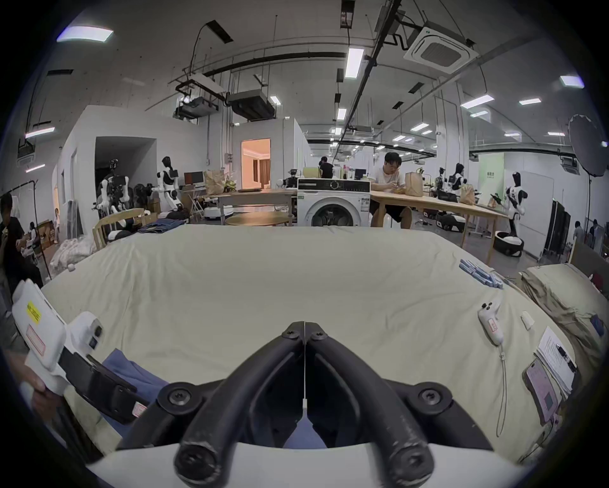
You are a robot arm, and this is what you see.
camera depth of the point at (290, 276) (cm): 49.2
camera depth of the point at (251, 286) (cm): 44.1
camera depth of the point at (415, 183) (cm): 155.5
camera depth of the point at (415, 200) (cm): 126.5
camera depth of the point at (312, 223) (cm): 148.1
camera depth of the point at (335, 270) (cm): 52.7
